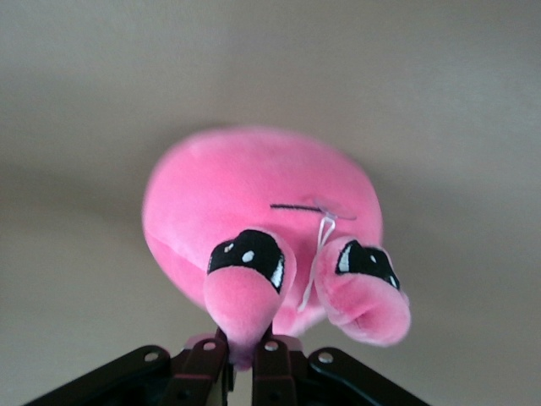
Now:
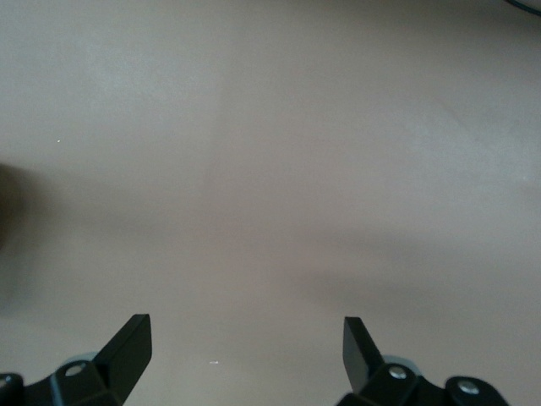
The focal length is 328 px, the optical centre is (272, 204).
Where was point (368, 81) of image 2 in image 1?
[476, 14]
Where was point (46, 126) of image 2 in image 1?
out of view
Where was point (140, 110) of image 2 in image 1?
[94, 53]
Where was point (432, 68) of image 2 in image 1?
out of view
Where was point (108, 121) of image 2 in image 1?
[41, 71]
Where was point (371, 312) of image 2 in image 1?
[426, 346]
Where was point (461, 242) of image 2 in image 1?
out of view
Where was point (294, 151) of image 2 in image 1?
[343, 129]
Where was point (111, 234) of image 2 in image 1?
[65, 244]
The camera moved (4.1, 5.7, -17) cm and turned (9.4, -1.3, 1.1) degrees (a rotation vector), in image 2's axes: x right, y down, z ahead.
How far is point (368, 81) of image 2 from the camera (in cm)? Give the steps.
Match in image 1: (476, 14)
Lens distortion: small
With the camera's turn undone = (476, 14) rotated by (-9.4, 1.3, -1.1) degrees = (467, 75)
Parallax in x = 467 - 368 = 99 px
Pixels from centre = 467 - 272 = 195 px
Depth = (focal length * move right - pixels from centre * move ahead) / parallax = (328 * 4.1 - 195 * (-17)) / 99 = (1344.8 - (-3315)) / 99 = 4659.8 / 99 = 47.1 cm
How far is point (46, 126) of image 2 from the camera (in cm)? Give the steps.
Match in image 1: out of view, so can't triangulate
Depth ≈ 47.9 cm
